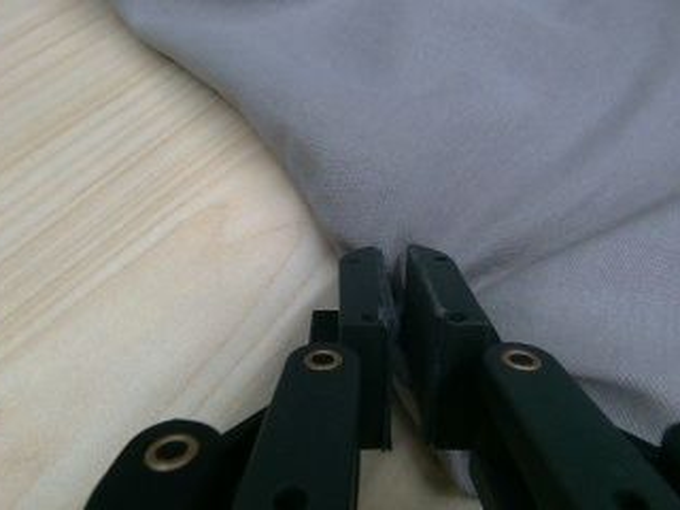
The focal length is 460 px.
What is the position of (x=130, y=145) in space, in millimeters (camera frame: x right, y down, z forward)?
(-65, -34, 146)

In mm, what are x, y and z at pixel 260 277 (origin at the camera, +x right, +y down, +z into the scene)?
(-21, 6, 123)

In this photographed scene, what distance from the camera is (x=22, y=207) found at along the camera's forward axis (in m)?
0.136

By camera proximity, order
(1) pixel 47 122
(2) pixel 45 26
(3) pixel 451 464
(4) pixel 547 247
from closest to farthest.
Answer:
(3) pixel 451 464
(4) pixel 547 247
(1) pixel 47 122
(2) pixel 45 26

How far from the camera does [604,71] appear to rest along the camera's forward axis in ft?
0.493

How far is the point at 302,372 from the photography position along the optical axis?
0.068m

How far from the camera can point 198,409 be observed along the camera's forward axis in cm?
10.8

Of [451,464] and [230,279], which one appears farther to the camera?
[230,279]

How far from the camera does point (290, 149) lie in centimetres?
12.2

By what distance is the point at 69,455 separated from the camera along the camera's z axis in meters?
0.104

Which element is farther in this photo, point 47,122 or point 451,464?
point 47,122

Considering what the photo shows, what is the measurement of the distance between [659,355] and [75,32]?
20.8 cm

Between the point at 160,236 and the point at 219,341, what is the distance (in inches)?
1.43

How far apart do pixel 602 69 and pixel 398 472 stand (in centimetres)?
14.3

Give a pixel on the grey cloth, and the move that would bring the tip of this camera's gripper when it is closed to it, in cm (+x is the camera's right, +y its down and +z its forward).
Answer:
[591, 128], offset (6.1, -4.5, 1.9)

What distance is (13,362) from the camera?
11.5cm

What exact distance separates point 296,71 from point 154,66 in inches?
2.07

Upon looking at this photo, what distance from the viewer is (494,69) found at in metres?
0.152
